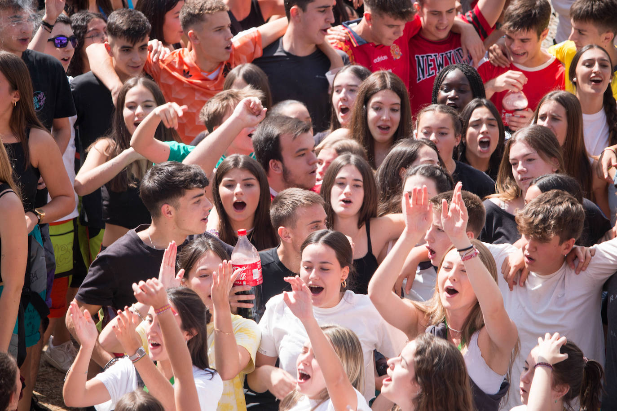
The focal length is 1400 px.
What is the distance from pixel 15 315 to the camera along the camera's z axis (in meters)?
6.90

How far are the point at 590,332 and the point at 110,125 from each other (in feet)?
14.8

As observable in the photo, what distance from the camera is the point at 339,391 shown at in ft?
18.3

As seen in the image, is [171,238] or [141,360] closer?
[141,360]

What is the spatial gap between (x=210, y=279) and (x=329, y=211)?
159 cm

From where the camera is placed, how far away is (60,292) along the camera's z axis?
9.91 metres

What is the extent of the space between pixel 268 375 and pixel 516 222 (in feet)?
6.29

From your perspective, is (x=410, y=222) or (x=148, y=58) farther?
(x=148, y=58)

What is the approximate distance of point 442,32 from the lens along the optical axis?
40.3ft

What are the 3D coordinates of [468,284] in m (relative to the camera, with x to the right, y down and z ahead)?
(0.73, 0.36, 6.41)

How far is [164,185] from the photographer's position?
24.6 ft

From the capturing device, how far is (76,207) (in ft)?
31.7

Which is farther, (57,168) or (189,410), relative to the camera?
(57,168)

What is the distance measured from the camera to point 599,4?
1165 cm

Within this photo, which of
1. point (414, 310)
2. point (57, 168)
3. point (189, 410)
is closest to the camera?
point (189, 410)

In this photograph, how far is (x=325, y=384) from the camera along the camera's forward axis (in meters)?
5.77

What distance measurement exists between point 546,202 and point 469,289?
0.96 meters

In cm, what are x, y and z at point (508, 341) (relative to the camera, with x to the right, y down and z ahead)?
(88, 60, 617)

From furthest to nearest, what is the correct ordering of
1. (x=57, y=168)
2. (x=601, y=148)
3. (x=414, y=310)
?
(x=601, y=148) > (x=57, y=168) > (x=414, y=310)

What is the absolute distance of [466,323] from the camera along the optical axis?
6477 mm

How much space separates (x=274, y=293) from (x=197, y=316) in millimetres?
1511

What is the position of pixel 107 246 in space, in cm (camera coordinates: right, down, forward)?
(-137, 28, 948)

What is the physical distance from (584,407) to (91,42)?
22.3 ft
